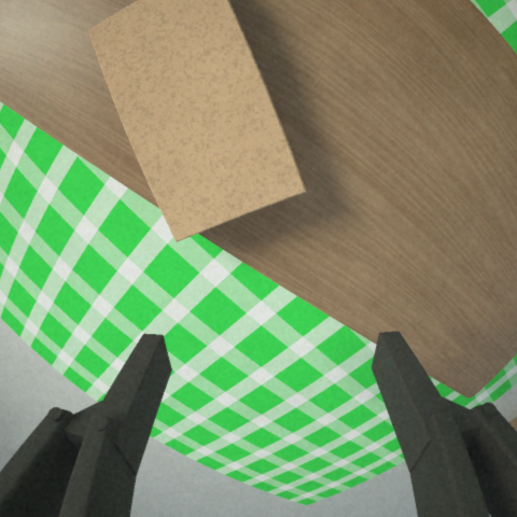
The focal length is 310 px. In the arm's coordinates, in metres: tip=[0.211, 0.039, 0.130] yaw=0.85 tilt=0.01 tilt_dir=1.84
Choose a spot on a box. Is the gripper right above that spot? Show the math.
Box: at (195, 111)
Spot straight below the gripper: (269, 265)
Error right in the picture ≈ -0.033 m
Error up in the picture ≈ 0.087 m
Picture right, in the arm's axes = (cos(yaw), sin(yaw)) = (cos(0.85), sin(0.85)) = (0.660, 0.751)
Picture up, in the arm's axes = (-sin(yaw), cos(yaw)) = (-0.751, 0.660)
Move = error right × picture right + error up × picture up = -0.033 × (0.660, 0.751) + 0.087 × (-0.751, 0.660) = (-0.087, 0.033) m
Target = tip + move = (0.211, 0.039) + (-0.087, 0.033) = (0.124, 0.072) m
Distance to move = √((-0.087)² + 0.033²) = 0.093 m
Lined up (within 0.02 m)? 0.093 ≥ 0.02, so no
